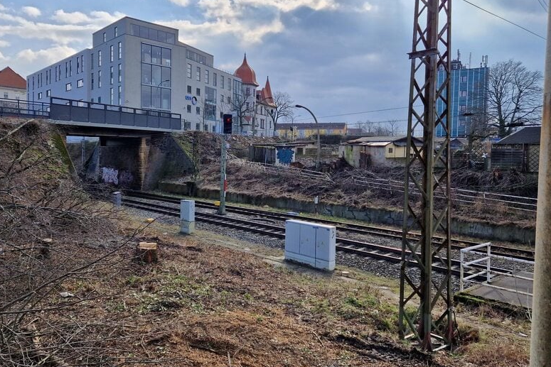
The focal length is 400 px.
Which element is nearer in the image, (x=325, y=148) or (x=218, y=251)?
(x=218, y=251)

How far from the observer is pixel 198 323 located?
22.0ft

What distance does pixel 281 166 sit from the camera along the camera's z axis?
3425 centimetres

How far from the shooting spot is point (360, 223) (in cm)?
2305

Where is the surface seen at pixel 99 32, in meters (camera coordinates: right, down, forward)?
(-26.19, -22.58, 58.01)

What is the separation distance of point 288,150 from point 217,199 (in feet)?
36.2

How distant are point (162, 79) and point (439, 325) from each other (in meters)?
56.6

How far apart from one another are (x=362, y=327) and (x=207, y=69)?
66.2 meters

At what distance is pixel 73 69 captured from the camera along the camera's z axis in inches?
2504

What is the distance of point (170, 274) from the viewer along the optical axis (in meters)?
9.87

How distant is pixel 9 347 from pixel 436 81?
749cm

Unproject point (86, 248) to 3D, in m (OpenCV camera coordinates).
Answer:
(-4.35, 1.49, 9.09)

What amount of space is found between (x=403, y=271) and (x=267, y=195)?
67.5 feet

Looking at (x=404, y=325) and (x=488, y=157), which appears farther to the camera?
(x=488, y=157)

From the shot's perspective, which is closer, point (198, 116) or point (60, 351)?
point (60, 351)

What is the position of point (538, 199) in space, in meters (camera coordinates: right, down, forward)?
(1.31, 0.08, 2.11)

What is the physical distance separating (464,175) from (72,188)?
24.9 metres

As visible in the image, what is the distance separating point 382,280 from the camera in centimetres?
1232

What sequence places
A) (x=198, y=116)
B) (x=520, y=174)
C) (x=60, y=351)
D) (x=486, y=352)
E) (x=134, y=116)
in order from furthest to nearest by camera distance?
(x=198, y=116)
(x=134, y=116)
(x=520, y=174)
(x=486, y=352)
(x=60, y=351)

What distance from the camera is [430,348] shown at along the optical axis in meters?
7.48

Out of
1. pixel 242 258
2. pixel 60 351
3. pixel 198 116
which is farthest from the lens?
pixel 198 116

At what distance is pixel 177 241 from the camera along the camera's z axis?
15.2 meters

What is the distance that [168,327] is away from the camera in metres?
6.48
